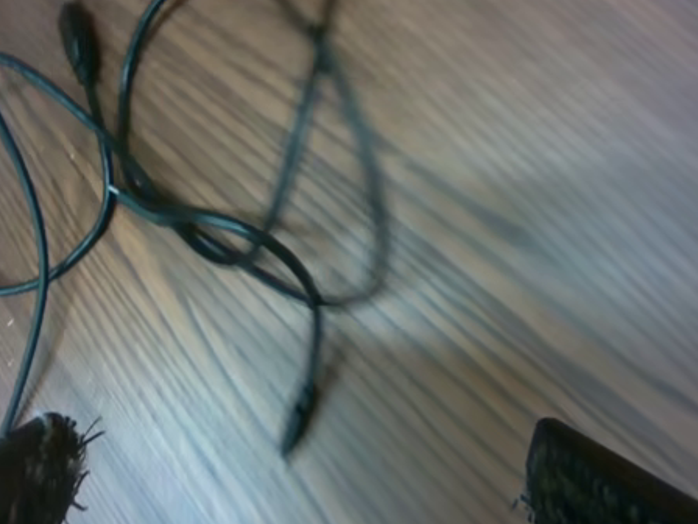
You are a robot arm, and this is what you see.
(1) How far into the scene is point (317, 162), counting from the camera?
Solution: 20 centimeters
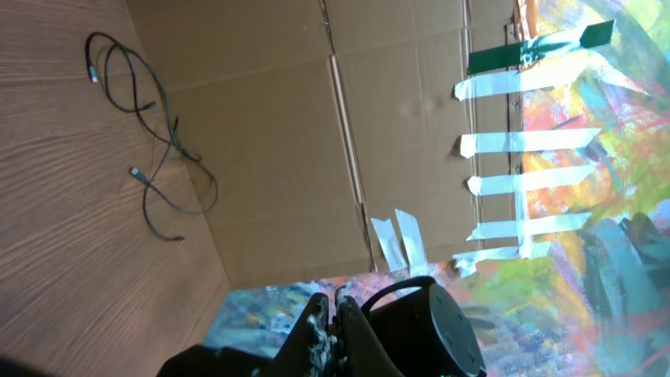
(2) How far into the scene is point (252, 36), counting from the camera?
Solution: 78 centimeters
